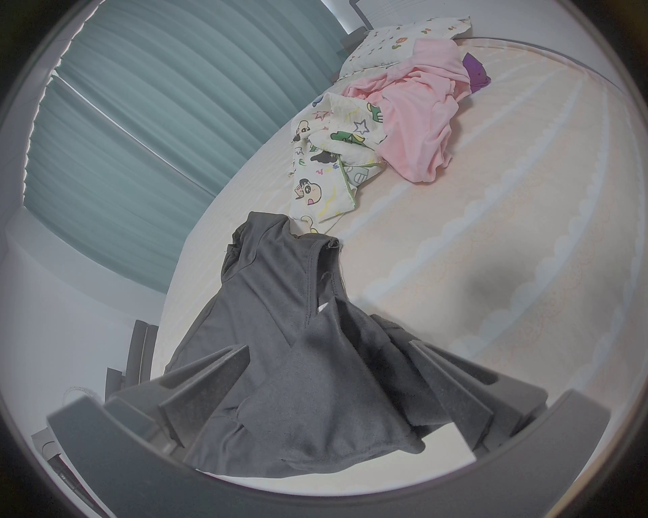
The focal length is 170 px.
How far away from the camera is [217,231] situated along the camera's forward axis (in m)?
0.568

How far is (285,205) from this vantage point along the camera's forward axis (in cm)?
30.9

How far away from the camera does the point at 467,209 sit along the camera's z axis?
0.124 m

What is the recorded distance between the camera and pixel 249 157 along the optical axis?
50.70 inches

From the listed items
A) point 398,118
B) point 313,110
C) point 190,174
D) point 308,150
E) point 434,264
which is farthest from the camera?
point 190,174

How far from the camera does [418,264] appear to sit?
0.439 feet

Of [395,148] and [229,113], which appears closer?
[395,148]

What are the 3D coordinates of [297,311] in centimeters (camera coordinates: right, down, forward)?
(-2.6, 5.1, 16.5)

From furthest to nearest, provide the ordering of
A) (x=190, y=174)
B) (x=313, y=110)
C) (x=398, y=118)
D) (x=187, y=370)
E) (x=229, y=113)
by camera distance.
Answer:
(x=190, y=174)
(x=229, y=113)
(x=313, y=110)
(x=398, y=118)
(x=187, y=370)

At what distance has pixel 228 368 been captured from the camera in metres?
0.068

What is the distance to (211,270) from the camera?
422 millimetres

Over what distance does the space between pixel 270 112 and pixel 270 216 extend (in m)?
1.349

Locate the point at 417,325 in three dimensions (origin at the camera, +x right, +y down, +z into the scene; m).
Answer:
(0.069, 0.048, 0.114)

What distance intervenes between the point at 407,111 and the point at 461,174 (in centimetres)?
9.3

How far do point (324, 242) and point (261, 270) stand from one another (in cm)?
12.3

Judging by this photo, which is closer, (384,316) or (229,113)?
(384,316)

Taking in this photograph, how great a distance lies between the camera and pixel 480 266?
0.337 feet

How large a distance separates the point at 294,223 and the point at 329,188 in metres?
0.089

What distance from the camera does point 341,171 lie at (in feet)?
0.652

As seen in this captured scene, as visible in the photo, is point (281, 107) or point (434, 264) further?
point (281, 107)

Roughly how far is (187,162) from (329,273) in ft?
5.510

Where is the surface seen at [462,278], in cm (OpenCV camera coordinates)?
(10.2, 1.4, 10.9)

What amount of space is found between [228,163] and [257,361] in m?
1.589
